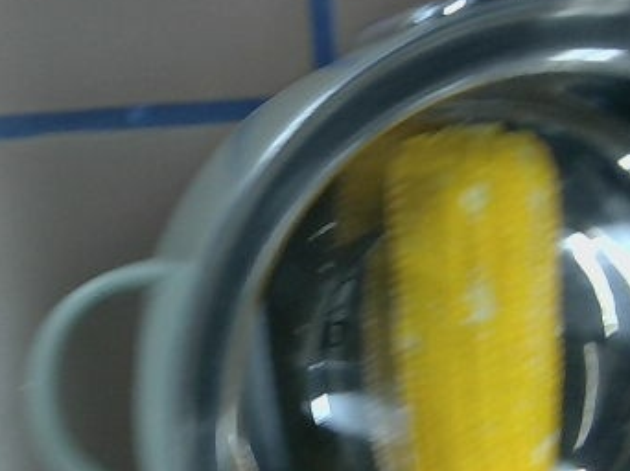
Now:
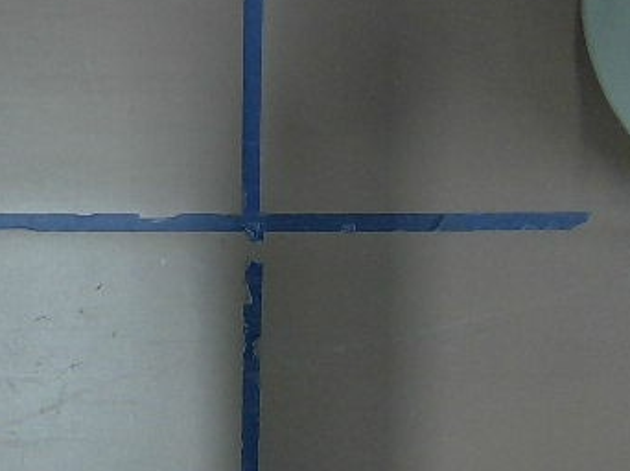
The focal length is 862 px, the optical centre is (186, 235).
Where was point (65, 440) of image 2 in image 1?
out of view
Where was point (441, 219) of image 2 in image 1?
out of view
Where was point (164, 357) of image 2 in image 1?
out of view
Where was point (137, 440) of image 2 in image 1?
out of view
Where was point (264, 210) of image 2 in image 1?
out of view
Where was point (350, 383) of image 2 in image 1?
out of view
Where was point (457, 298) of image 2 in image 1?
out of view
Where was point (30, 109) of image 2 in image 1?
out of view
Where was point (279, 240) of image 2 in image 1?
out of view
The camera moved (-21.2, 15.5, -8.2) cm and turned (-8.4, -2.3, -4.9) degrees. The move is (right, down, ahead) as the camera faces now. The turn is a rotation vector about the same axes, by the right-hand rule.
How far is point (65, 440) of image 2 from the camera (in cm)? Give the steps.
Same point in image 1: out of view, so can't triangulate
Estimated depth ≈ 48.3 cm
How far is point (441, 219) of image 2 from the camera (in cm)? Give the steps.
Same point in image 1: out of view, so can't triangulate
Estimated depth ≈ 46.0 cm
